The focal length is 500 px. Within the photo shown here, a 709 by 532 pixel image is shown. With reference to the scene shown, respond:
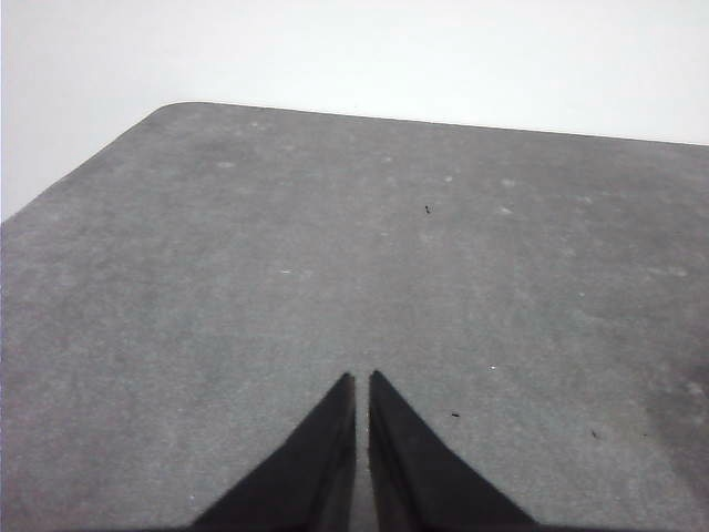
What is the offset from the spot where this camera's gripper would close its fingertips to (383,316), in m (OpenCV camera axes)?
(0.013, 0.004, 0.213)

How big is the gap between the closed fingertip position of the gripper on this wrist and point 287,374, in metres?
0.171

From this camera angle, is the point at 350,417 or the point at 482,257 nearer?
the point at 350,417

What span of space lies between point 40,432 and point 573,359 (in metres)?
0.295

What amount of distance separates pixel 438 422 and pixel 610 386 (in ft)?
0.364

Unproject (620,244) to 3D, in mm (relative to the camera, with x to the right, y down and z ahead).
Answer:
(227, -20, 446)

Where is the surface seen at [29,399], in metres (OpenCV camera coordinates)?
(-0.171, 0.068, 0.259)

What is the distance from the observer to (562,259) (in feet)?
1.363

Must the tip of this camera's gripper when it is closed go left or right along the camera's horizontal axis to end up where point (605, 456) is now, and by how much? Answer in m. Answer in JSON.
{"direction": "right", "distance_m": 0.121}

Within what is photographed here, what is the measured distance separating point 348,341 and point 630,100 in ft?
1.939

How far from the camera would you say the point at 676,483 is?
24.4 cm

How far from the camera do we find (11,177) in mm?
747

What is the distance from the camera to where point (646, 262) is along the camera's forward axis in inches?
16.62

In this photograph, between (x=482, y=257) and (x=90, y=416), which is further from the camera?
(x=482, y=257)

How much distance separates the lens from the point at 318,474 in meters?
0.079

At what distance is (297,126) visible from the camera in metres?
0.648

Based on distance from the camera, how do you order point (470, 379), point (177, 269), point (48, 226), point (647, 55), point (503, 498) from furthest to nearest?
1. point (647, 55)
2. point (48, 226)
3. point (177, 269)
4. point (470, 379)
5. point (503, 498)

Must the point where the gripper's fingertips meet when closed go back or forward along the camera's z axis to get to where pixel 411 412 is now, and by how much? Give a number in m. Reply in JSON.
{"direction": "back", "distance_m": 0.023}

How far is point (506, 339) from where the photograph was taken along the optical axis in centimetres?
32.5

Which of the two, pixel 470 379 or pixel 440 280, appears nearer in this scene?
pixel 470 379

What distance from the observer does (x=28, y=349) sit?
288mm

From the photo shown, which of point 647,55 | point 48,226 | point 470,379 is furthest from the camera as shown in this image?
point 647,55

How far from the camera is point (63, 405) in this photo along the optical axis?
0.258m

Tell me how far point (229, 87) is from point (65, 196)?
1.022 feet

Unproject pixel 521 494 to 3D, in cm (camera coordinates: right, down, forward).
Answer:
(7.3, 10.6, 23.4)

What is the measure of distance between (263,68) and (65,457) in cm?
56.2

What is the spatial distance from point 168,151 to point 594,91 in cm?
54.6
